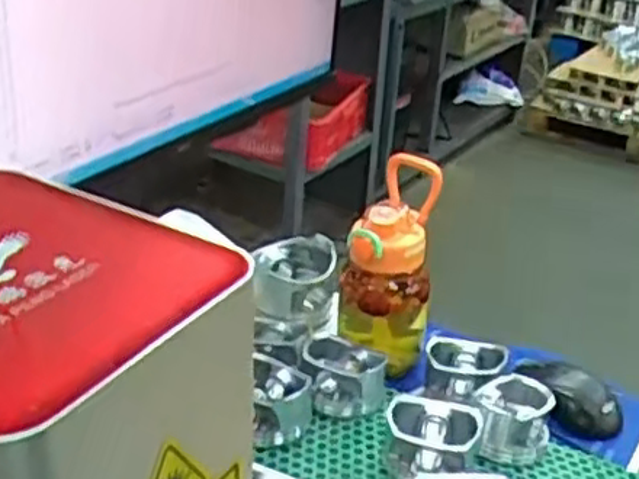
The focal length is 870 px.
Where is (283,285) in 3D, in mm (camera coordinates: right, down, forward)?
(-36, 46, 883)

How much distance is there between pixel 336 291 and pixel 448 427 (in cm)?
23.1

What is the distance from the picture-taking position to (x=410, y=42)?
2.81 m

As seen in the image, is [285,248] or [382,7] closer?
[285,248]

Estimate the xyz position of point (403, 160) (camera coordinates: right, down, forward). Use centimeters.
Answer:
(8.2, -7.8, 85.4)

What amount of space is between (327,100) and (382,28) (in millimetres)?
276

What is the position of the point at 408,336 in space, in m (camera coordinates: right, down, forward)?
(0.091, 0.099, 0.889)

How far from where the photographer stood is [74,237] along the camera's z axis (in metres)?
0.27

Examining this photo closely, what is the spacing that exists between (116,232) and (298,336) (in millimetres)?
545

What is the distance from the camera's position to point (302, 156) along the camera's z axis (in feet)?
7.17

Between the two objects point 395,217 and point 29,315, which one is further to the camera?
point 395,217

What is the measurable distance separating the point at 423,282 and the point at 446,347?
0.07m

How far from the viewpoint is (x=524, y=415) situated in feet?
2.47

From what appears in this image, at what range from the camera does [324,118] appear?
251.5cm

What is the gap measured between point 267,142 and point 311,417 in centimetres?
175.4

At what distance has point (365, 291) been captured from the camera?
0.83 metres

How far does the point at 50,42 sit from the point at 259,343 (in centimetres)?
82.6

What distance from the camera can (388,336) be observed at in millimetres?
872

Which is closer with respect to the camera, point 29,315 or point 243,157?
point 29,315

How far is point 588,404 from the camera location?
31.57 inches

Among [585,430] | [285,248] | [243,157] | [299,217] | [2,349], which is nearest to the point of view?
[2,349]

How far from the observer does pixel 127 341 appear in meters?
0.23

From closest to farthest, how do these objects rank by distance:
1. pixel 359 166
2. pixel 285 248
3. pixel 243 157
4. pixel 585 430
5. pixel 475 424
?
pixel 475 424 < pixel 585 430 < pixel 285 248 < pixel 243 157 < pixel 359 166
